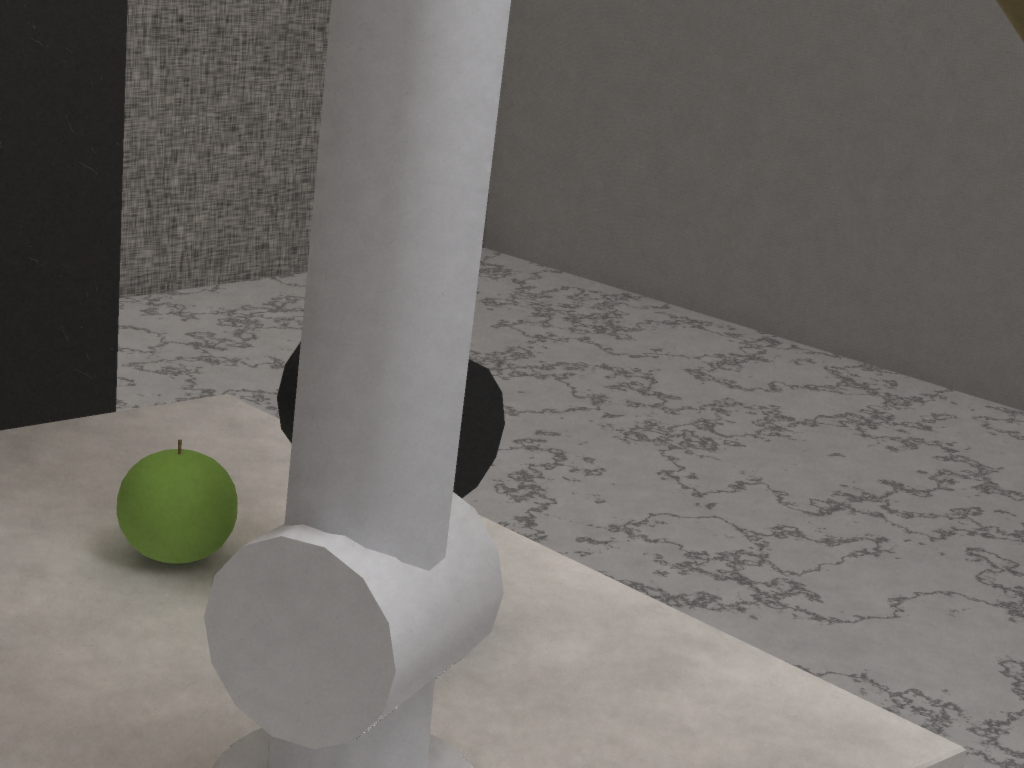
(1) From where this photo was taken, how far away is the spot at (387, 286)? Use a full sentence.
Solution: The distance from the camera to the spot at (387, 286) is 3 feet.
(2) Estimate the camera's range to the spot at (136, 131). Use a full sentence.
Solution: Along the camera's viewing axis, the spot at (136, 131) is 16 feet out.
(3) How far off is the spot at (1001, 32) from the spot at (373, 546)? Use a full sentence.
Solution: The actual distance between the spot at (373, 546) and the spot at (1001, 32) is close to 13 feet.
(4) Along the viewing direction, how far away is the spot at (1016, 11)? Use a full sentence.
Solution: The distance from the camera to the spot at (1016, 11) comes out to 3 feet.
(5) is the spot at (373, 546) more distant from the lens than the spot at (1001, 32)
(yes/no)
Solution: No
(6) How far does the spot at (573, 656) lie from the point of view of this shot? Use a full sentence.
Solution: Along the camera's viewing axis, the spot at (573, 656) is 4 feet out.
